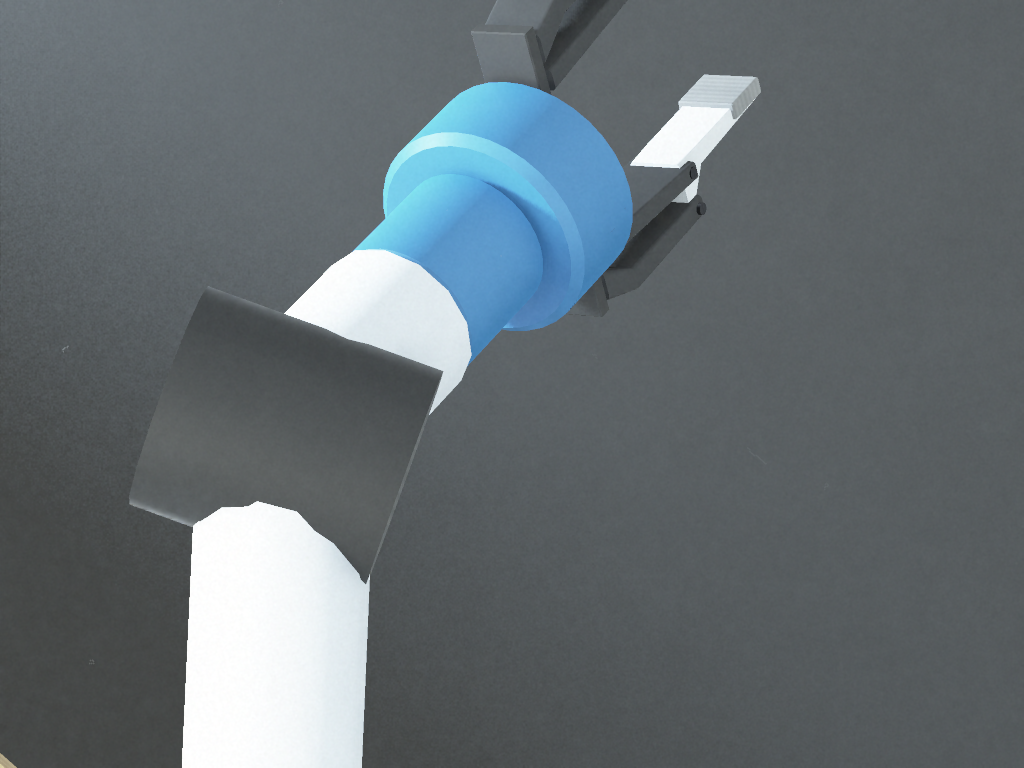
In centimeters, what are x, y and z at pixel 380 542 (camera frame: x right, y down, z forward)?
(-4.2, 5.0, 147.7)

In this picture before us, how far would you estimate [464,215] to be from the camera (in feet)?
5.104

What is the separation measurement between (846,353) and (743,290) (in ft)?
0.212

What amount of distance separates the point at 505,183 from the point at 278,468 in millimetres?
155

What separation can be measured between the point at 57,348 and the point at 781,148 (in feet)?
1.319

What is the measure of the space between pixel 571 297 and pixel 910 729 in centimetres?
96.4

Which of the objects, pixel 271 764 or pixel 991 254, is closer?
pixel 271 764

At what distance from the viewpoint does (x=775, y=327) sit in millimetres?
2504

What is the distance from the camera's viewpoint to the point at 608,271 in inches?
64.59

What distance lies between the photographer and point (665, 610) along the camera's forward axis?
250.5 cm

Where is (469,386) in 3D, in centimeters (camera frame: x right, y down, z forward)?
(-2.3, 0.1, 250.4)

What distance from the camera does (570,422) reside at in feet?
8.216

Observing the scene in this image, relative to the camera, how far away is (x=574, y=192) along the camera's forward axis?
5.150 ft

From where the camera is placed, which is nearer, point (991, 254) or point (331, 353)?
point (331, 353)

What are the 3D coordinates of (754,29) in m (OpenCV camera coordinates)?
(0.130, -0.190, 2.503)

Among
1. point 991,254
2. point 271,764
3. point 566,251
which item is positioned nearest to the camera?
point 271,764

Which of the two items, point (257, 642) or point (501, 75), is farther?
point (501, 75)

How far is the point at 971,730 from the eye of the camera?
2505 millimetres

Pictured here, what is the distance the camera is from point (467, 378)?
250.4 centimetres

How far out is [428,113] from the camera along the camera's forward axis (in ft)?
8.213

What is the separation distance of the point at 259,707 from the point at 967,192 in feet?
3.625

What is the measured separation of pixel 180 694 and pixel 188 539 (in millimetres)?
83

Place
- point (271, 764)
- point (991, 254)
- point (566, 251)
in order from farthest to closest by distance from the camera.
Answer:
point (991, 254)
point (566, 251)
point (271, 764)
